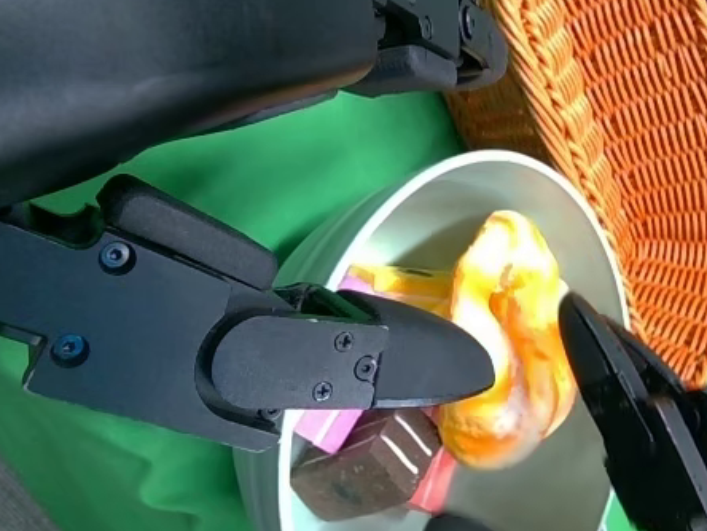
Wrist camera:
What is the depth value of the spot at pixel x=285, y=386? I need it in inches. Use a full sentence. The distance from the camera to the spot at pixel x=285, y=386 is 4.0 in.
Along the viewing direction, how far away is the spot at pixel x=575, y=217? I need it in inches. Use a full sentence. In this image, the depth of the spot at pixel x=575, y=217 is roughly 10.8 in.
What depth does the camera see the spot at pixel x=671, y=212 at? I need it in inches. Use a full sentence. Measured from the camera, the spot at pixel x=671, y=212 is 17.1 in away.
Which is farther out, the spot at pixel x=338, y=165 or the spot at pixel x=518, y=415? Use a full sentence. Of the spot at pixel x=338, y=165 and the spot at pixel x=518, y=415, the more remote from the camera is the spot at pixel x=338, y=165.
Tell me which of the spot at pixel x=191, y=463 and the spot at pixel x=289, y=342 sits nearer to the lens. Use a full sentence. Of the spot at pixel x=289, y=342 and the spot at pixel x=191, y=463, the one nearer the lens is the spot at pixel x=289, y=342.
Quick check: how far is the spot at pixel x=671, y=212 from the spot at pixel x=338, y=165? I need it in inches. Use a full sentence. As the crow flies, the spot at pixel x=671, y=212 to the spot at pixel x=338, y=165 is 10.7 in.
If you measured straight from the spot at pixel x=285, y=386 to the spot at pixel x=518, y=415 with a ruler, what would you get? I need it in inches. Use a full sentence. The distance from the spot at pixel x=285, y=386 to the spot at pixel x=518, y=415 is 6.6 in.
